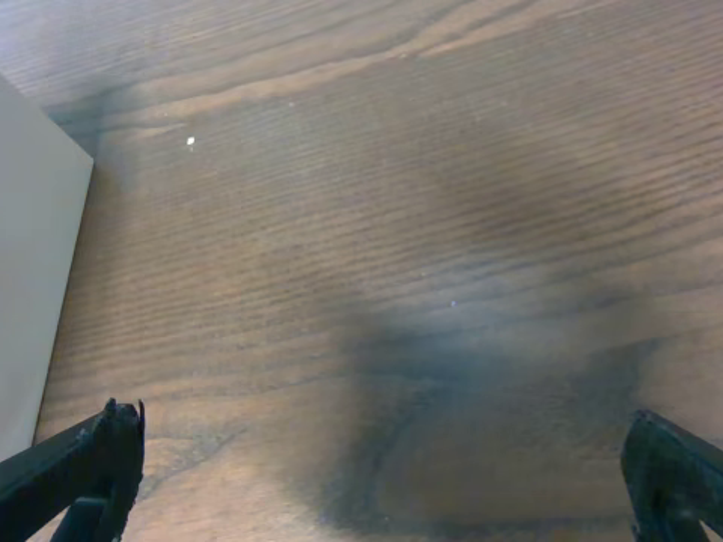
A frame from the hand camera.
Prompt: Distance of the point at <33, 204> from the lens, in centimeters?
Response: 22.9 centimeters.

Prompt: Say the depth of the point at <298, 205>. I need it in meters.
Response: 0.238 meters.

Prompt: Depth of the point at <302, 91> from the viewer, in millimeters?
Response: 276 millimeters.

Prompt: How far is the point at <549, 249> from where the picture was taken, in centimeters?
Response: 19.6 centimeters.

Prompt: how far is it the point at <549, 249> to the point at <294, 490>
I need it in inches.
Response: 5.3 inches.

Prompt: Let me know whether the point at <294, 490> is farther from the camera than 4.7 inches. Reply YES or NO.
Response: YES.

